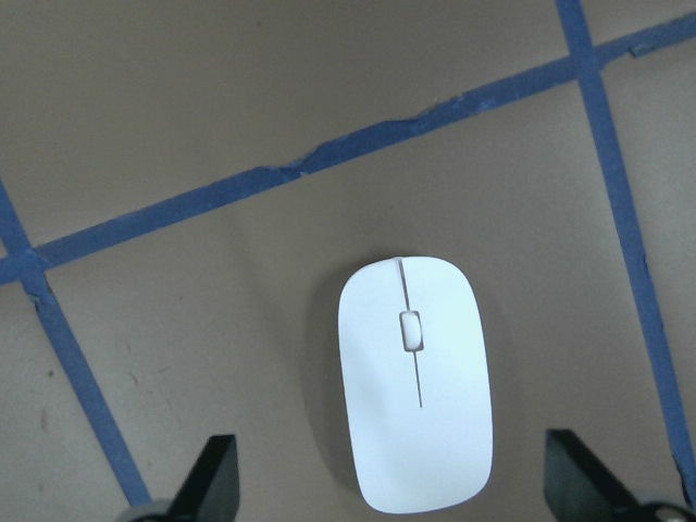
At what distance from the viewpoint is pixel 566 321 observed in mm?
221

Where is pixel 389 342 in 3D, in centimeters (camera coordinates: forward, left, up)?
(19.3, -1.5, -3.1)

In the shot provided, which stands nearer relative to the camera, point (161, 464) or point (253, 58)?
point (253, 58)

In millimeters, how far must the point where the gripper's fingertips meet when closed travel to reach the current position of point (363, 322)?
48

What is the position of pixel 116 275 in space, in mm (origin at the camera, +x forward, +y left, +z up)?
(207, 95, -6)

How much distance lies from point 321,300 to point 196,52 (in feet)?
0.359

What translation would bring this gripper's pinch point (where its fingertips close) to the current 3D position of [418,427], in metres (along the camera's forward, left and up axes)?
(0.037, -0.015, -0.007)

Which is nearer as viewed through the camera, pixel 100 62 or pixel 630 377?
pixel 100 62

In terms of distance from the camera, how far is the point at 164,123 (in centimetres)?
19.8

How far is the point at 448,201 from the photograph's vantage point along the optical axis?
0.209 m

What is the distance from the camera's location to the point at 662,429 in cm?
23.4

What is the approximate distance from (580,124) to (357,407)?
146 mm

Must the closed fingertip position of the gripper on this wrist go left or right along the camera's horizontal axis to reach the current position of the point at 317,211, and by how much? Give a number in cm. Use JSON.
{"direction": "left", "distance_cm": 2.5}

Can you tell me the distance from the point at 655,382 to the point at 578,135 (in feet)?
0.387

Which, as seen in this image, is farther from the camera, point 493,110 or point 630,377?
point 630,377

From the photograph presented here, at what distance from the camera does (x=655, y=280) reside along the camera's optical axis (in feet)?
0.726

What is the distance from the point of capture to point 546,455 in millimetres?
145

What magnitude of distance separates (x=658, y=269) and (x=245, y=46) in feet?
0.647

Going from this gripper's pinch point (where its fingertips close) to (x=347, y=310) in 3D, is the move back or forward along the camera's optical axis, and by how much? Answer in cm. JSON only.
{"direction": "forward", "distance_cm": 3.4}

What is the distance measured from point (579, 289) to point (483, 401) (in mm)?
67

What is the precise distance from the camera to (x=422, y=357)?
0.193 m

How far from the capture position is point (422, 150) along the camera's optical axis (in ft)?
0.675

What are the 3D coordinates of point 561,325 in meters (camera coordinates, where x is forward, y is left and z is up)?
(0.221, -0.092, -0.028)

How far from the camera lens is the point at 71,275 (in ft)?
0.675

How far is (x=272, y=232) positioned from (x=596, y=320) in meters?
0.146
